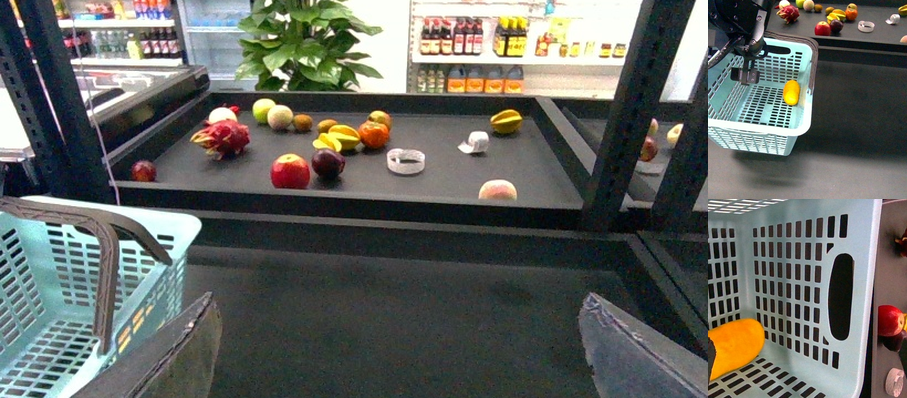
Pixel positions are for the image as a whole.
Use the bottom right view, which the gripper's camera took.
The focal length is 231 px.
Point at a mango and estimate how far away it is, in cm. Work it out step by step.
Position in the image: (731, 344)
Opposite edges: (721, 325), (741, 367)
Size in pixels = √((741 − 721)² + (367 − 325)²) = 47 px
True size ≈ 6.9 cm
Distance from the camera = focal length × true size ÷ size in pixels = 231 × 6.9 ÷ 47 = 33.9 cm
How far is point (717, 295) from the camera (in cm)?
34.5
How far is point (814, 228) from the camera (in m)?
0.275
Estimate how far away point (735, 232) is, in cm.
34.9
